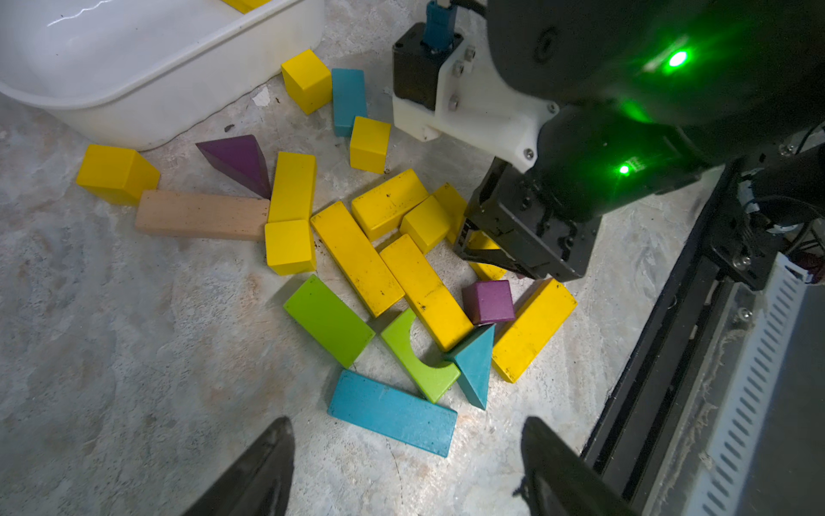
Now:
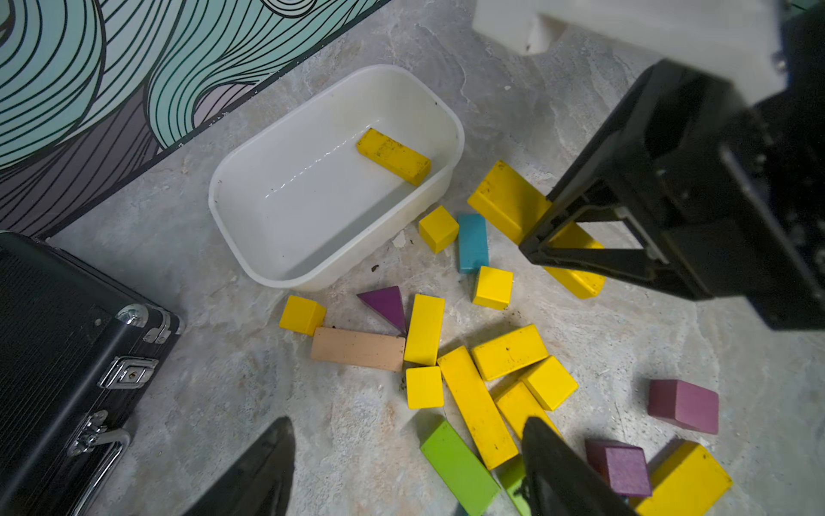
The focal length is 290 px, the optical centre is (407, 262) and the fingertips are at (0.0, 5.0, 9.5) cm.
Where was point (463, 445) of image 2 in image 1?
[336, 296]
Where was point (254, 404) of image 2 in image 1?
[47, 296]
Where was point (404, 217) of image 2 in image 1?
[263, 57]
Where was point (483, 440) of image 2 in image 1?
[368, 288]
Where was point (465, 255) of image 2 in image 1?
[341, 112]
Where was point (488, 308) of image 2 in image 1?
[368, 172]
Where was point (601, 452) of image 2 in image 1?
[474, 290]
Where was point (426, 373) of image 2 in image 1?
[291, 226]
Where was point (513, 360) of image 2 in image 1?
[395, 205]
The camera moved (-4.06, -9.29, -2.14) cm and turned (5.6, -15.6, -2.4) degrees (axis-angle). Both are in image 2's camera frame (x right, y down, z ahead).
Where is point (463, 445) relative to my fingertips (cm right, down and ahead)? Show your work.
In image 1: (336, 296)
Lens distortion: small, but non-square pixels can throw off triangulation
Depth by eye ≈ 22.9 cm
Right of the camera ≈ 4.4 cm
Down from the camera ≈ 13.5 cm
Offset = (right, down, depth) - fingertips = (4.4, 13.5, 22.9) - (0.0, 5.0, 9.5) = (4.4, 8.5, 13.4) cm
Between the fingers? no
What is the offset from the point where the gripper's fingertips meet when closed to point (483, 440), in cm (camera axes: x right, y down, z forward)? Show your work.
In image 1: (368, 288)
Lens distortion: small, but non-square pixels can throw off triangulation
Depth by eye ≈ 24.1 cm
Right of the camera ≈ 6.4 cm
Down from the camera ≈ 13.8 cm
Offset = (right, down, depth) - fingertips = (6.4, 13.8, 24.1) - (0.0, 5.0, 9.5) = (6.4, 8.8, 14.6) cm
Between the fingers? no
